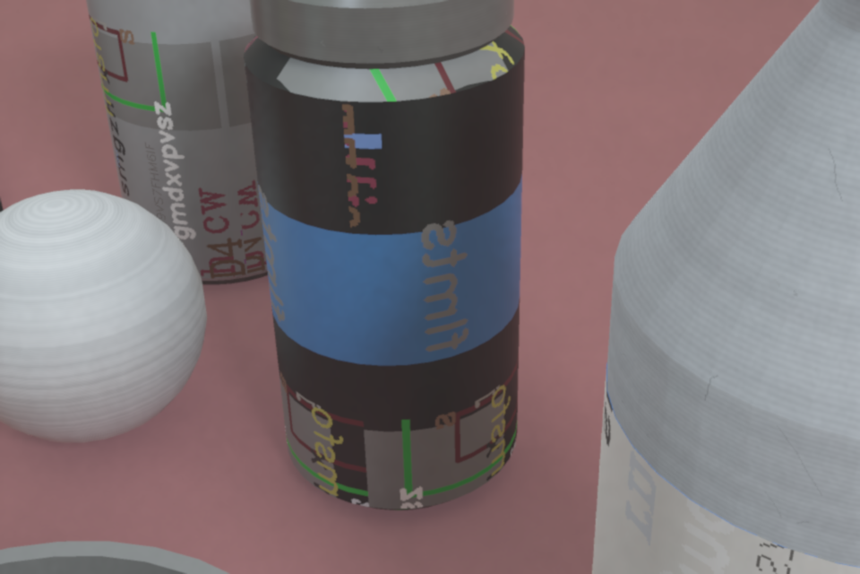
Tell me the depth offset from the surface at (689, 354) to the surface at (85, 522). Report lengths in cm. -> The depth of the surface at (85, 522) exceeds that of the surface at (689, 354) by 15.9 centimetres.
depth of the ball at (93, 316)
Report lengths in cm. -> The ball at (93, 316) sits 28.2 centimetres from the camera.
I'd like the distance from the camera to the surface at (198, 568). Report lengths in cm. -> In this image, the depth of the surface at (198, 568) is roughly 16.6 centimetres.
